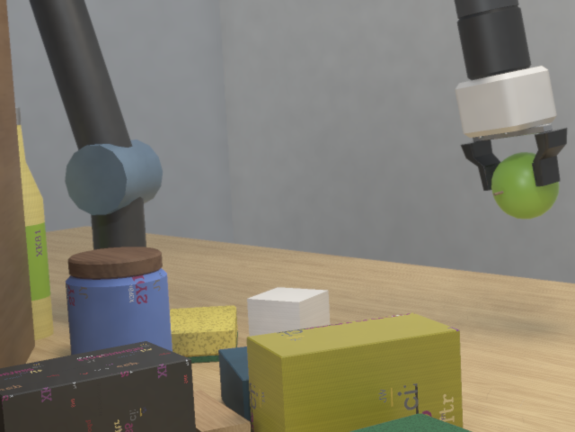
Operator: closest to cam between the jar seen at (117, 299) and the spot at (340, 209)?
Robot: the jar seen at (117, 299)
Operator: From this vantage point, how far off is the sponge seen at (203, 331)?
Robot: 97.0 cm
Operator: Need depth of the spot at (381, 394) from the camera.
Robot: 71.4 cm
